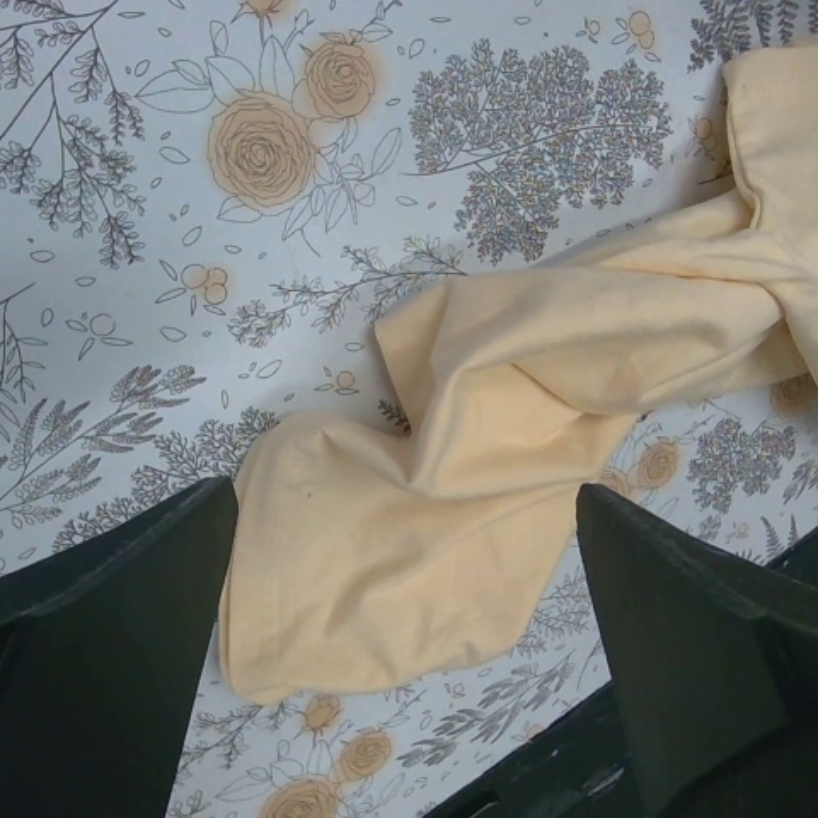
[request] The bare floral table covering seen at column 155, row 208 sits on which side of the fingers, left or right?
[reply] Left
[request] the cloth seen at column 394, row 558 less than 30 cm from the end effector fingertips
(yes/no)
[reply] Yes
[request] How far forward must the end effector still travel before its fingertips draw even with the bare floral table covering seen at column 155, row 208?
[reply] 124 mm
